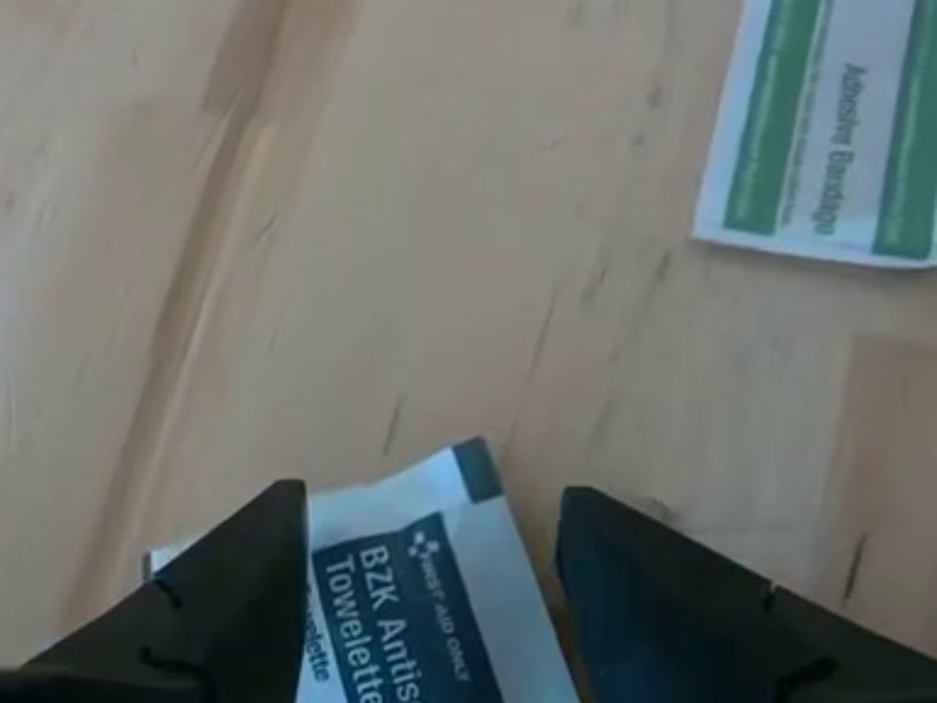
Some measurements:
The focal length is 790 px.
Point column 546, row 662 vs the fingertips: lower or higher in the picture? lower
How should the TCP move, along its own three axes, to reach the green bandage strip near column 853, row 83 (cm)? right by 5.4 / up by 5.7 / forward by 1.5
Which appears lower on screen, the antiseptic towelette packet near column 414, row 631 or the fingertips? the antiseptic towelette packet near column 414, row 631
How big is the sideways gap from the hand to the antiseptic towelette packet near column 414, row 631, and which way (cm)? left by 0.5
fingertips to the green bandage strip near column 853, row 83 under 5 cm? no
